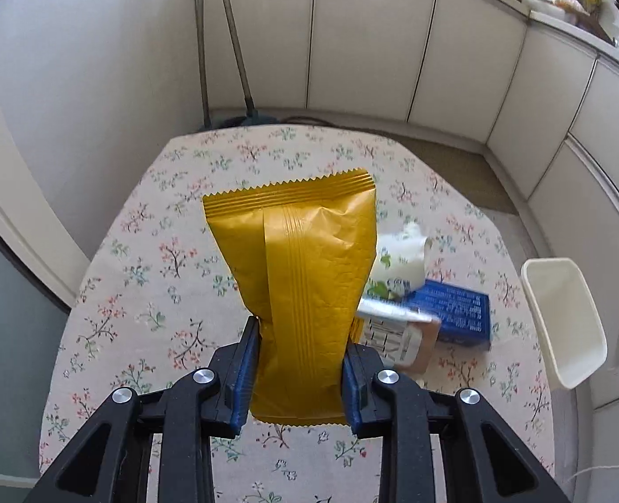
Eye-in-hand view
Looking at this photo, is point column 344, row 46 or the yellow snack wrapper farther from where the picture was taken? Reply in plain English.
Point column 344, row 46 is further.
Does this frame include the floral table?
yes
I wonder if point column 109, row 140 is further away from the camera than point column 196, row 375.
yes
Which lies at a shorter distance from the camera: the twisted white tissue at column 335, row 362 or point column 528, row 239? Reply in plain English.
I can't answer that: there isn't a twisted white tissue in the photo.
